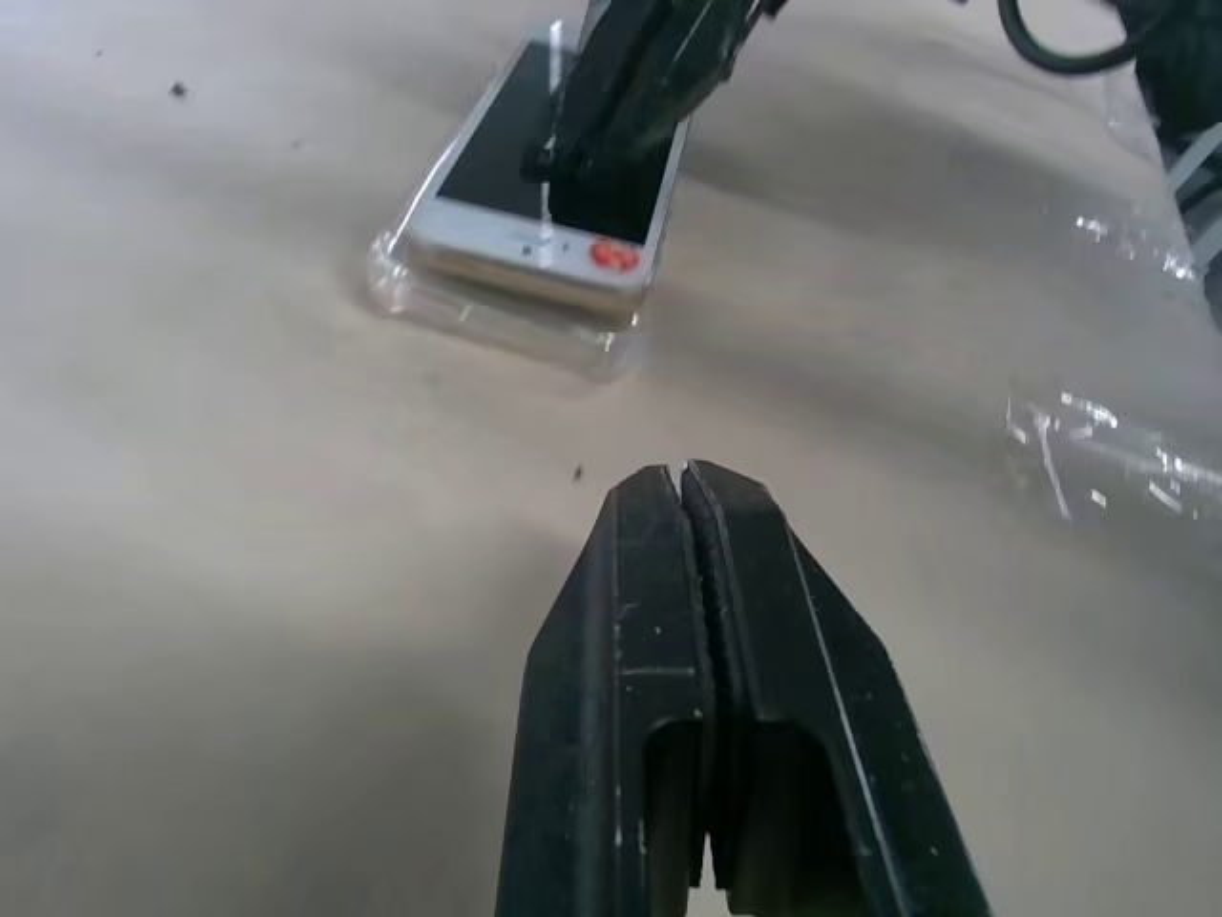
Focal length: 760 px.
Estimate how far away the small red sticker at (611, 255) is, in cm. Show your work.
Actual size ≈ 1.1 cm
Edge pixels: (590, 248), (639, 264)
Size in the image = √((639 - 590)² + (264 - 248)²) = 52 px
Distance from the camera = focal length · actual size / size in the image = 760 · 1.1 / 52 = 16.1 cm
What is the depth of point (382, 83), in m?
0.22
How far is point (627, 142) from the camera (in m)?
0.17
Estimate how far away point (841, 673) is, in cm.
6.1
